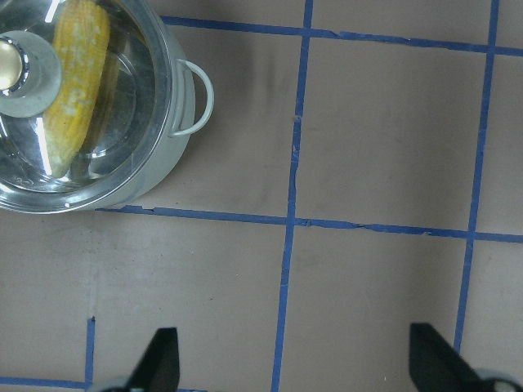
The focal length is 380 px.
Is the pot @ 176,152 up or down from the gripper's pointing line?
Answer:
up
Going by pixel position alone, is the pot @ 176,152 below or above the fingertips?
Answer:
above
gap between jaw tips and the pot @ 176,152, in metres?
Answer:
0.289 m
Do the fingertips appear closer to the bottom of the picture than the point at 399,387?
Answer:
no
